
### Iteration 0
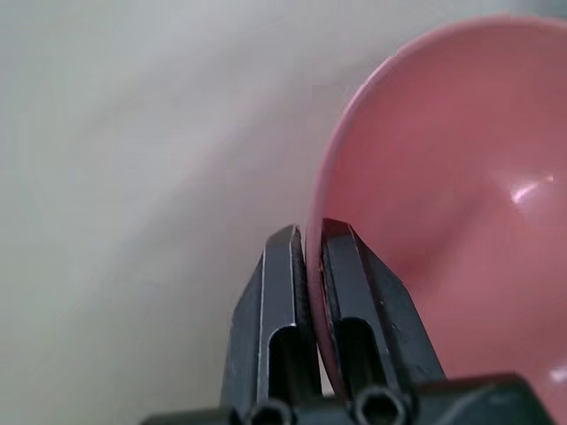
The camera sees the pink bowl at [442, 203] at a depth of 12.3 cm.
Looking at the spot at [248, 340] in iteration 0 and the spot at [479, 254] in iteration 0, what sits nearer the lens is the spot at [248, 340] in iteration 0.
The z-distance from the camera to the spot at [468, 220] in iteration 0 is 12.8 cm.

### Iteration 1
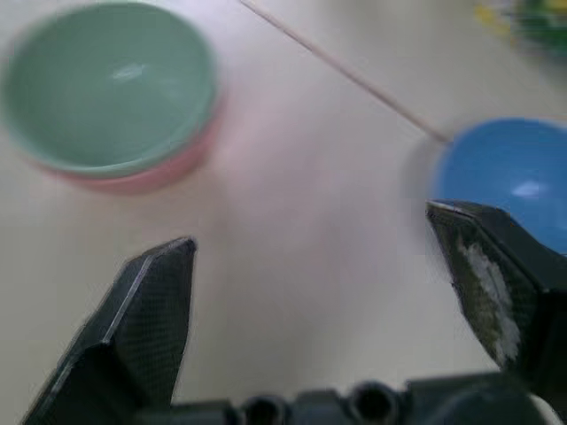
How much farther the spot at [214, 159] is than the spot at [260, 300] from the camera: 3.8 cm.

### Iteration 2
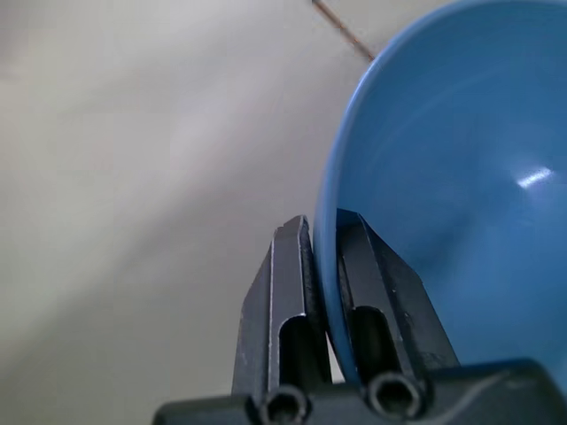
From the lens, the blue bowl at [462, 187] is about 12.7 cm away.
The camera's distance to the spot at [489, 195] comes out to 13.1 cm.
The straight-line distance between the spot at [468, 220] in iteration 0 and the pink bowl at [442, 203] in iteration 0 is 1.4 cm.
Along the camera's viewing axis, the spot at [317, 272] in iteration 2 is 7.2 cm out.
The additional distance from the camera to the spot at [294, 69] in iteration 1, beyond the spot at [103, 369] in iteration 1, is 25.2 cm.
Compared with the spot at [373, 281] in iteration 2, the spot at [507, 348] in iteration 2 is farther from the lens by 5.9 cm.
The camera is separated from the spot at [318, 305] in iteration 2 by 6.8 cm.
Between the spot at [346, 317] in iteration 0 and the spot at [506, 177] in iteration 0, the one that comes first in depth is the spot at [346, 317] in iteration 0.
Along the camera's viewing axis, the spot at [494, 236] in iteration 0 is 13.0 cm out.
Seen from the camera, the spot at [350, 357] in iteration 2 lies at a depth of 6.2 cm.
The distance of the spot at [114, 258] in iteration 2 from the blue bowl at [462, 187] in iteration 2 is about 13.6 cm.
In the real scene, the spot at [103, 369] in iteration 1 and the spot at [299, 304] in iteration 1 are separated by 17.8 cm, point to point.
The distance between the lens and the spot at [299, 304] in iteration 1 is 23.0 cm.
